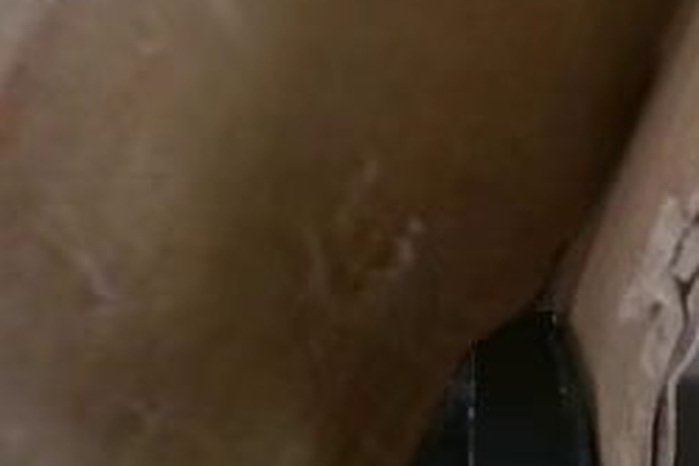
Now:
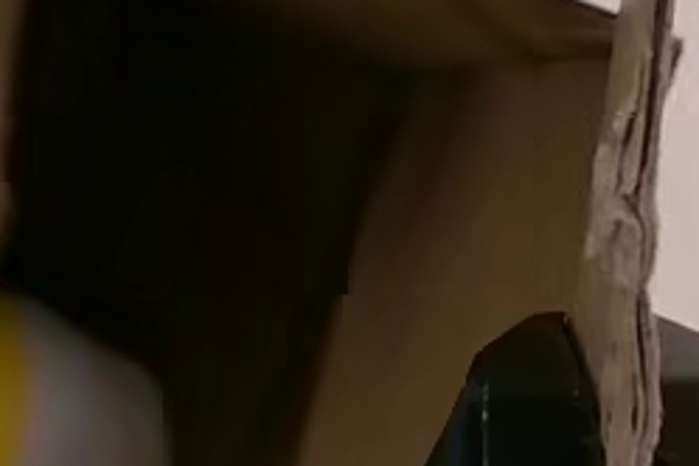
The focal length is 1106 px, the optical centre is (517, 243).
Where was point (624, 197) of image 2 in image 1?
moved
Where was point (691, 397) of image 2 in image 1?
on the gripper
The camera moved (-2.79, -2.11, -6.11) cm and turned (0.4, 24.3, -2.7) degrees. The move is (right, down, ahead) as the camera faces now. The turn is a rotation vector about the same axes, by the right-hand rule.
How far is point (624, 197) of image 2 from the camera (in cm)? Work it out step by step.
Same point in image 1: it moved, so can't triangulate
Depth by eye ≈ 7.2 cm
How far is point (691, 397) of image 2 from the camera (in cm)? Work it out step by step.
Same point in image 1: it moves with the camera, so can't triangulate
Depth by eye ≈ 7.1 cm
